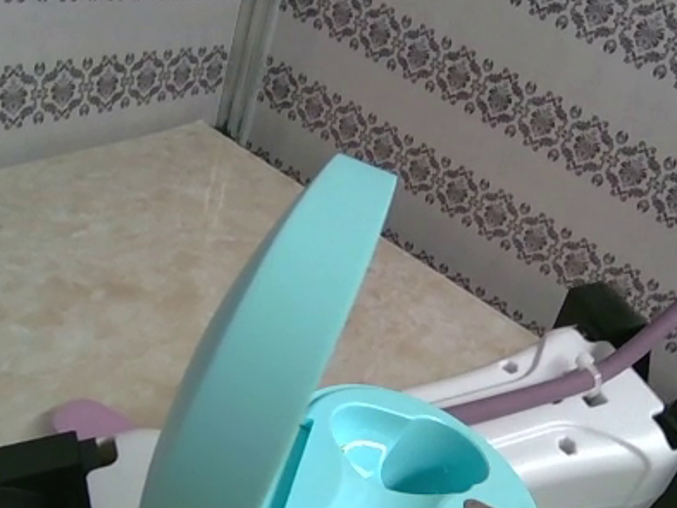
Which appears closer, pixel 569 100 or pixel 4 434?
pixel 4 434

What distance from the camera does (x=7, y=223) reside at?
2.241 ft

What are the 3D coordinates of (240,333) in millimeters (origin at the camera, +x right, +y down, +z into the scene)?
(-9, 7, 62)

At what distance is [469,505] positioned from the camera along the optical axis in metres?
0.087

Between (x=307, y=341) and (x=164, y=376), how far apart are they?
21.38 inches

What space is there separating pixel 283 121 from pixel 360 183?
3.120 feet

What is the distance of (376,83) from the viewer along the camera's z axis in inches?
35.56

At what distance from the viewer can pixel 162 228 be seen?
29.61 inches

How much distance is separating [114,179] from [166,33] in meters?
0.204

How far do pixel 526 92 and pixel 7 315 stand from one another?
1.938ft

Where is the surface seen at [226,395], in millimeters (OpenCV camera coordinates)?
(-10, 13, 61)

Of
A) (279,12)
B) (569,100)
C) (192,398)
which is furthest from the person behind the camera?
(279,12)

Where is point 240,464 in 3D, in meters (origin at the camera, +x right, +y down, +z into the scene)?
(-0.009, 0.019, 0.061)

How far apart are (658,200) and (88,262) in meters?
0.608

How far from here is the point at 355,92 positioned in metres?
0.925

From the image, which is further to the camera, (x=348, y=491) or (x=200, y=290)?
(x=200, y=290)

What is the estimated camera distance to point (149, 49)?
860 millimetres

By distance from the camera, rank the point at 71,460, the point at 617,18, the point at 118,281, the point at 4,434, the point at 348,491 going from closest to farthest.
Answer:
the point at 348,491 → the point at 71,460 → the point at 4,434 → the point at 118,281 → the point at 617,18

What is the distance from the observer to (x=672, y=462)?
0.675ft

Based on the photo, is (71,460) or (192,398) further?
(71,460)

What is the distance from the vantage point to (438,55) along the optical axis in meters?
0.844

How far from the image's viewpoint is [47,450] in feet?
0.616

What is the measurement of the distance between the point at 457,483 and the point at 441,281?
743mm
